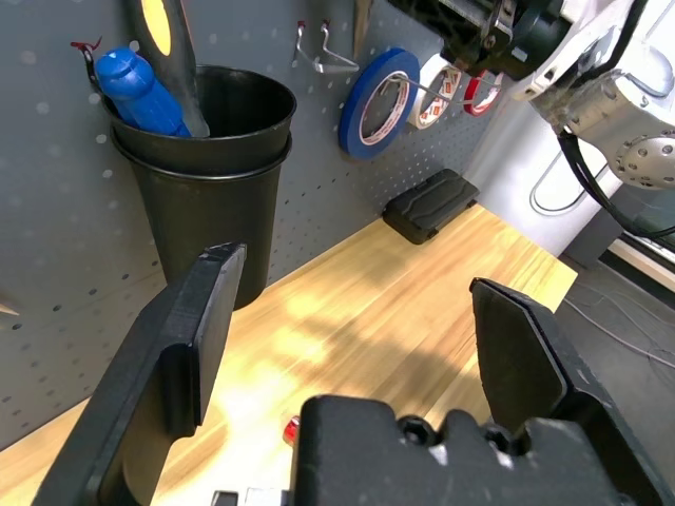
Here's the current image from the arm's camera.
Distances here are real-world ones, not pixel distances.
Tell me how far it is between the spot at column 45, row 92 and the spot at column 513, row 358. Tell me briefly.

Just about 8.7 in.

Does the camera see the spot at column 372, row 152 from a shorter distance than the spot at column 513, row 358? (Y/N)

N

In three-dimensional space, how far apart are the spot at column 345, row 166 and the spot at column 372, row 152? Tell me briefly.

~1.3 in

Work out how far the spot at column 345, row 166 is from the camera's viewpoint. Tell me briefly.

17.8 in from the camera.

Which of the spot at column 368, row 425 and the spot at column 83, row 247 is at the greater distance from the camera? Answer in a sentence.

The farther one is the spot at column 83, row 247.

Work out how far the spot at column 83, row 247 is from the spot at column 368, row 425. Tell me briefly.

Best guess: 9.6 in.

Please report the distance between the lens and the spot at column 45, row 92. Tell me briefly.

About 7.5 in.

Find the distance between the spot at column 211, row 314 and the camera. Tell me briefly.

Around 3.6 in.

